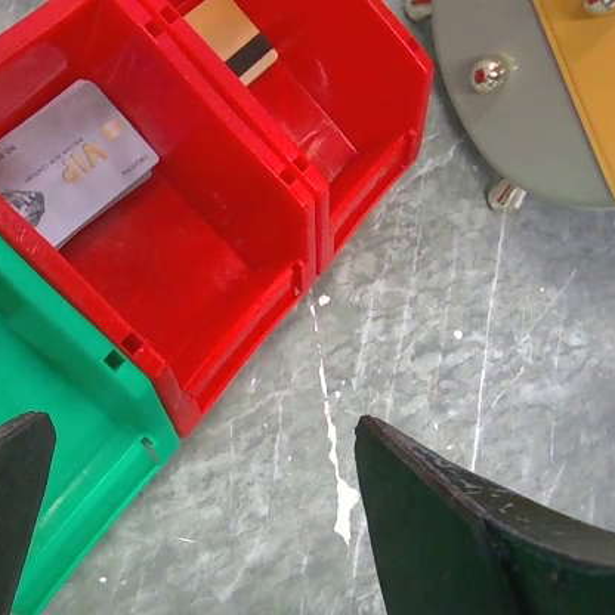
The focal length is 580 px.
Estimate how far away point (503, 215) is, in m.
0.441
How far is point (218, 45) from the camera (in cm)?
35.2
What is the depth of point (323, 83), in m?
0.366
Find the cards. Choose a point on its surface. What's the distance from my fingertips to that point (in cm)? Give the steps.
Where the fingertips would meet: at (229, 431), depth: about 14.9 cm
Cards: at (67, 161), depth: about 29.3 cm
Forward = object depth - fingertip depth = 29.3 - 14.9 = 14.4 cm
Right of the fingertips: about -8.1 cm
Down from the fingertips: about -11.9 cm
Total distance = sqrt(forward^2 + right^2 + down^2) = sqrt(14.4^2 + (-8.1)^2 + (-11.9)^2) = 20.4 cm
